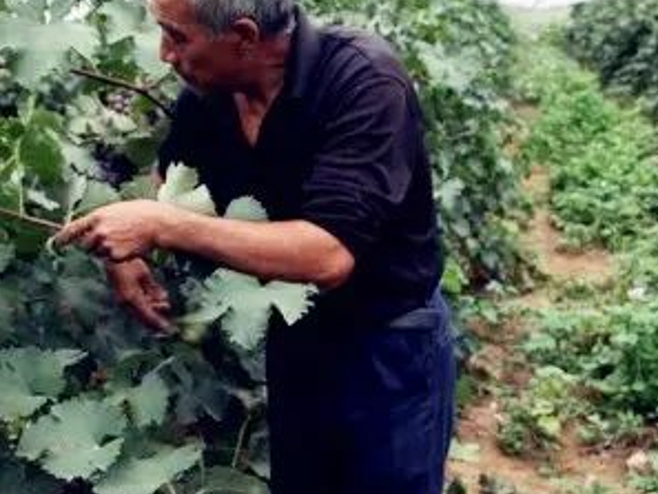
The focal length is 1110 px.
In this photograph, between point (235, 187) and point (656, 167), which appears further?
point (656, 167)

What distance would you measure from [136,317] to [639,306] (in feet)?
12.5

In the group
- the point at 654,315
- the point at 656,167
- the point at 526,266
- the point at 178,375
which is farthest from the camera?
the point at 656,167

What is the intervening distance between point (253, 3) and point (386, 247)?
2.04ft

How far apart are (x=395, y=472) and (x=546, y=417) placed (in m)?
2.35

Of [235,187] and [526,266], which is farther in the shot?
[526,266]

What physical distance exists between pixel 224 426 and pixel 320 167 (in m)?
1.06

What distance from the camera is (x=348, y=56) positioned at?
2.31 m

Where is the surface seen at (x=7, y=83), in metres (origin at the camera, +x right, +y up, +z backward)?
(-0.90, 0.46, -3.05)

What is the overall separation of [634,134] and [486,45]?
2326 mm

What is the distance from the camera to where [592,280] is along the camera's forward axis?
6.71 m

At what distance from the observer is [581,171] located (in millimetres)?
8973

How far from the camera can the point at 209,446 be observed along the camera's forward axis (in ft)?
9.67

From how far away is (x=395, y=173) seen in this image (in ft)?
7.32

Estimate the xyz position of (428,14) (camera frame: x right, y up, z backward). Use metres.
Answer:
(0.50, 1.18, -5.81)

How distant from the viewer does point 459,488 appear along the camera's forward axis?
4.07 metres

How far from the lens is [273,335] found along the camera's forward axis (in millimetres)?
2712

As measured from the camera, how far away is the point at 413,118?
7.64 feet

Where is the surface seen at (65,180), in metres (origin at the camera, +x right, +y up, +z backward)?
(-0.56, 0.14, -2.33)

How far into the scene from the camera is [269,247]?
2058 mm

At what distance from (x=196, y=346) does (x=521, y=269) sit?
4400 millimetres

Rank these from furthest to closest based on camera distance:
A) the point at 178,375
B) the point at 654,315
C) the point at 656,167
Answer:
the point at 656,167 → the point at 654,315 → the point at 178,375

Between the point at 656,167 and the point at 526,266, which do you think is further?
the point at 656,167
